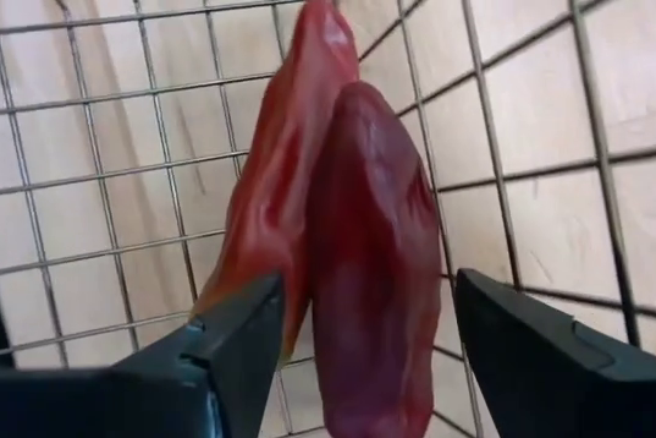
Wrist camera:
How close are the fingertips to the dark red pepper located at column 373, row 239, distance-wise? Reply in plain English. Measured at the fingertips, my distance to the dark red pepper located at column 373, row 239 is 1.3 cm.
